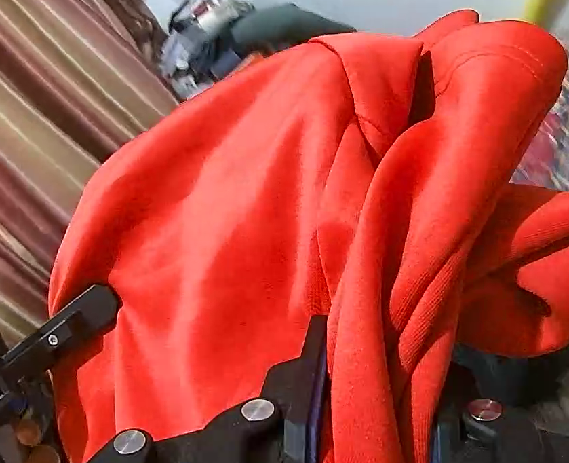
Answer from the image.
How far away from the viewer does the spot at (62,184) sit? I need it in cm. Somewhere near 148.9 cm.
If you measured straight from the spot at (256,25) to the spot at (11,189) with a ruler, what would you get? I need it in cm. 111.4 cm or so.
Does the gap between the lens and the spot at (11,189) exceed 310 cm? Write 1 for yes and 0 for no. 0
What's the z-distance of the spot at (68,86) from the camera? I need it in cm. About 150.0 cm.
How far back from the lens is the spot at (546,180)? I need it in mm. 418 mm from the camera.
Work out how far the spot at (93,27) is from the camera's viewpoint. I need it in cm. It's roughly 151.9 cm from the lens.
